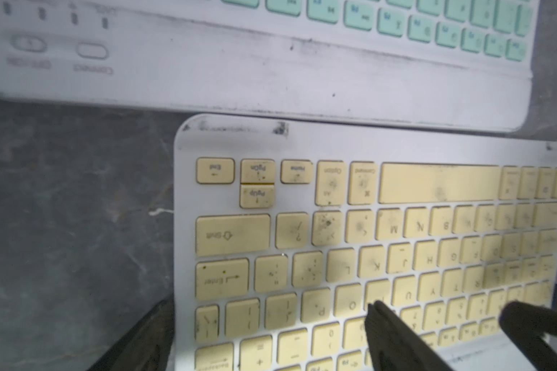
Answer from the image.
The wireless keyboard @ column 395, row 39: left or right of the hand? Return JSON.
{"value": "right"}
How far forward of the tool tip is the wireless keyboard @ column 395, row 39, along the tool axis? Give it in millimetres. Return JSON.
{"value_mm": 58}
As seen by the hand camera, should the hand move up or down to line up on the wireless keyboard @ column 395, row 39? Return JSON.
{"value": "up"}
